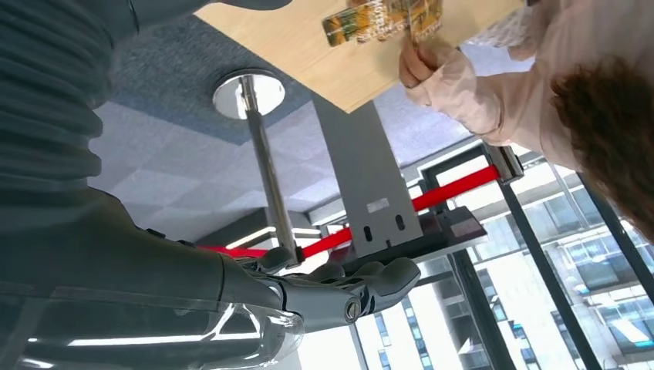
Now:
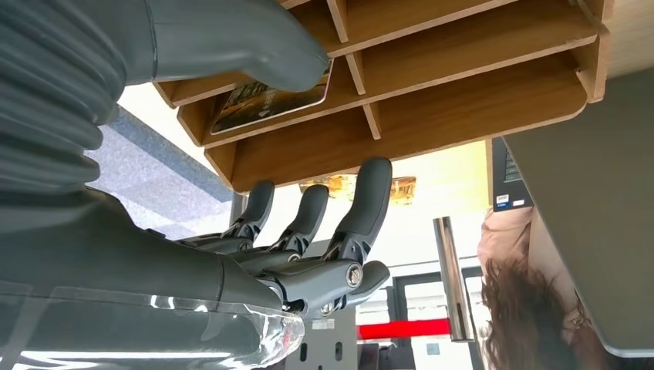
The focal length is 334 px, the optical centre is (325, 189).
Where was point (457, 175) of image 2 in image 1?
out of view
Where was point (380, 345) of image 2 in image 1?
[435, 211]
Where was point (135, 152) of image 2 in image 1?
[141, 120]
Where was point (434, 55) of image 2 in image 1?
out of view
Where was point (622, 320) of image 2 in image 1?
out of view
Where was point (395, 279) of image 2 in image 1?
[425, 171]
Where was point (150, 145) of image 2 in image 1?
[152, 107]
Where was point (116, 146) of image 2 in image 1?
[121, 119]
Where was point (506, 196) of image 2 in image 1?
out of view
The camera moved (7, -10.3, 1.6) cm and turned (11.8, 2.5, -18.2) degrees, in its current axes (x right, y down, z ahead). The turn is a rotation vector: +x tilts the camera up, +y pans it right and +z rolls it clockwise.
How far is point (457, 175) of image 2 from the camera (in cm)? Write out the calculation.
Same point in image 1: out of view, so can't triangulate
Depth by eye ≈ 46.4 cm
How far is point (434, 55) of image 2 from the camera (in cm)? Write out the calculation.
Same point in image 1: out of view, so can't triangulate
Depth by eye ≈ 16.2 cm
